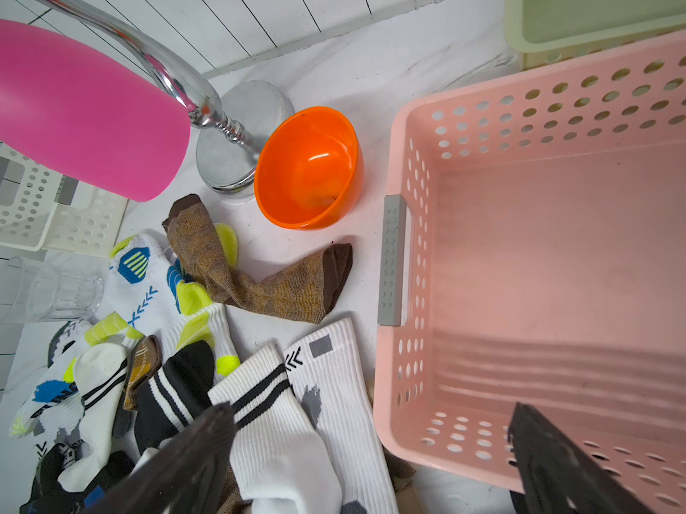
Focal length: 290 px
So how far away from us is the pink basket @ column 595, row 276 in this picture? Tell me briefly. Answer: Around 20.4 cm.
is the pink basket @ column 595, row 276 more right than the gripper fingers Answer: Yes
